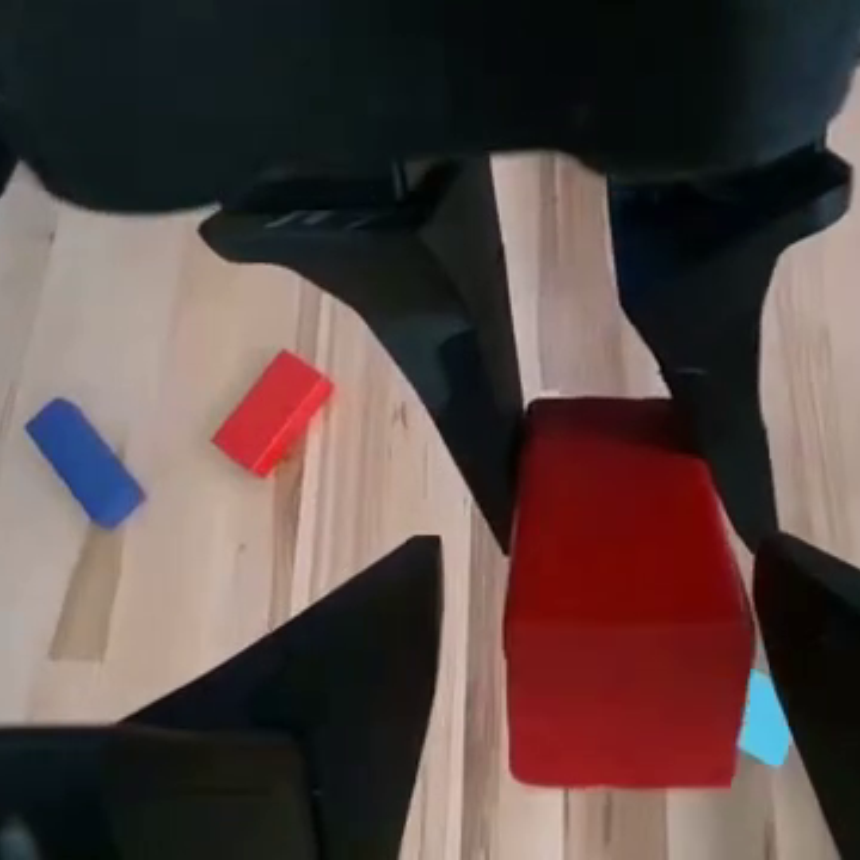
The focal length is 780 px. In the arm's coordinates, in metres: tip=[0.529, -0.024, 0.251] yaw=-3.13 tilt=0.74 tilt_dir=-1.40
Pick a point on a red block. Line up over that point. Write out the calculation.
Red block: at (629, 629)
Going straight down, the gripper lands at: (611, 564)
Gap right in the picture ≈ 0.003 m
Gap up in the picture ≈ -0.010 m
Picture right, in the arm's axes = (cos(yaw), sin(yaw)) = (cos(-3.13), sin(-3.13)) = (-1.000, -0.012)
Picture up, in the arm's axes = (-sin(yaw), cos(yaw)) = (0.012, -1.000)
Move = gap right × picture right + gap up × picture up = 0.003 × (-1.000, -0.012) + (-0.010) × (0.012, -1.000) = (-0.003, 0.010) m
Goal = tip + move = (0.529, -0.024) + (-0.003, 0.010) = (0.526, -0.014) m
Length of the move = √((-0.003)² + 0.010²) = 0.010 m
Lined up before the move (within 0.02 m)? 0.010 < 0.02, so yes
